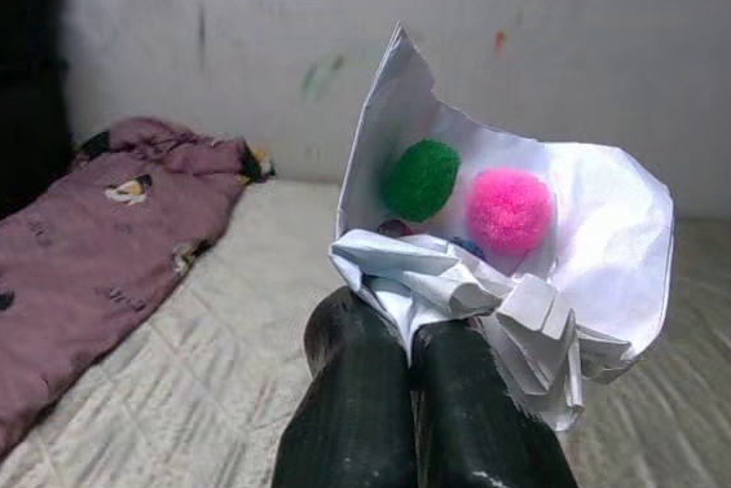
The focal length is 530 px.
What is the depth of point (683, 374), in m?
0.785
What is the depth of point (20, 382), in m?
0.647
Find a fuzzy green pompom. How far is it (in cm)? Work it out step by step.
Location: (422, 180)
Opposite edges: (401, 217), (439, 141)
Apparent span = √((439 − 401)² + (217 − 141)²) = 85 px
Real span ≈ 2.2 cm
Distance from the camera = focal length × real span ÷ apparent span = 530 × 2.2 ÷ 85 = 13.7 cm
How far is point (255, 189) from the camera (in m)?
1.331
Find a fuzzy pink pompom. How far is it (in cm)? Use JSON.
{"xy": [510, 211], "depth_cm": 13.4}
